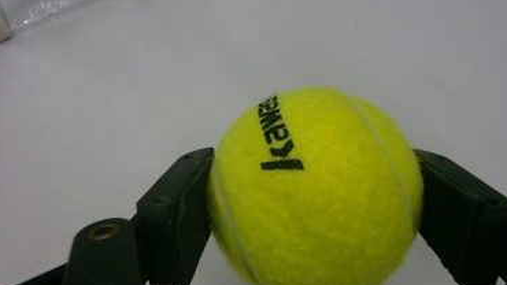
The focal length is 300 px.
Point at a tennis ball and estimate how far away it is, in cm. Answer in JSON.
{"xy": [315, 189], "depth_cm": 6.8}
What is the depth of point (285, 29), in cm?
19.1
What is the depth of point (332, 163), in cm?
6.9
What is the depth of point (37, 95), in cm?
17.1
